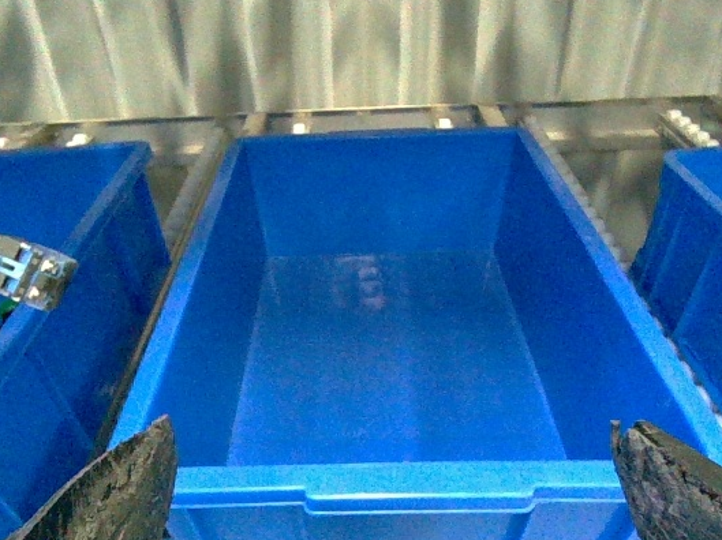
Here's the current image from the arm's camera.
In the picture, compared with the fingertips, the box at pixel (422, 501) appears lower.
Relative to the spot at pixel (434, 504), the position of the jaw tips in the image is higher.
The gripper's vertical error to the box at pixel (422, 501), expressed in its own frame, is 6.5in down.
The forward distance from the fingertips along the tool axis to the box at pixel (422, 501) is 5.1in.
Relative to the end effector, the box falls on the right.
